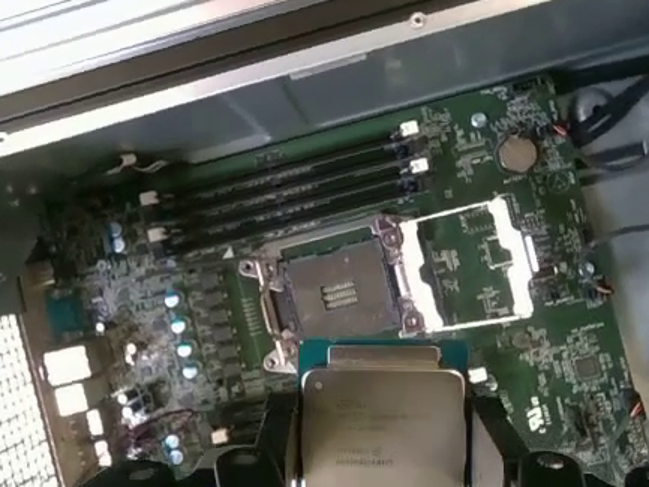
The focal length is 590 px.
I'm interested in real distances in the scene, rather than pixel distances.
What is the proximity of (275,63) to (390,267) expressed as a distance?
166 millimetres

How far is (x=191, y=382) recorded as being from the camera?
33.9cm

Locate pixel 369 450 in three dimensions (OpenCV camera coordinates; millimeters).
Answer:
(12, 55, 157)

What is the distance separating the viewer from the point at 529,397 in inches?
12.80

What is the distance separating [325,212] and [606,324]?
0.544ft

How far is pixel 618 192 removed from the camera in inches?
13.11

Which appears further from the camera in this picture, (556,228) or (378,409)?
(556,228)

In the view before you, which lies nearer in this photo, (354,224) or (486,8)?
(486,8)

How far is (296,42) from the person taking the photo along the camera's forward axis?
182mm

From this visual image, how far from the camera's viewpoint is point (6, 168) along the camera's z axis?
0.25m

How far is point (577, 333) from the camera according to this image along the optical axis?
12.68 inches

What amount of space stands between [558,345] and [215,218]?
8.01 inches

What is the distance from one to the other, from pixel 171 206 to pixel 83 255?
61 mm

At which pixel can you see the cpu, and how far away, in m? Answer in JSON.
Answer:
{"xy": [379, 438], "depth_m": 0.157}

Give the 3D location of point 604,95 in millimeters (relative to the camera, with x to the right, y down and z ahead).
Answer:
(161, -85, 333)

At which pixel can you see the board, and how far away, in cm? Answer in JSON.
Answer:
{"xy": [574, 361], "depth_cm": 32.2}

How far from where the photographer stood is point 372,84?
26.6 centimetres

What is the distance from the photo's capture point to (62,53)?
0.36 meters

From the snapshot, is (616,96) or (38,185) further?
(616,96)
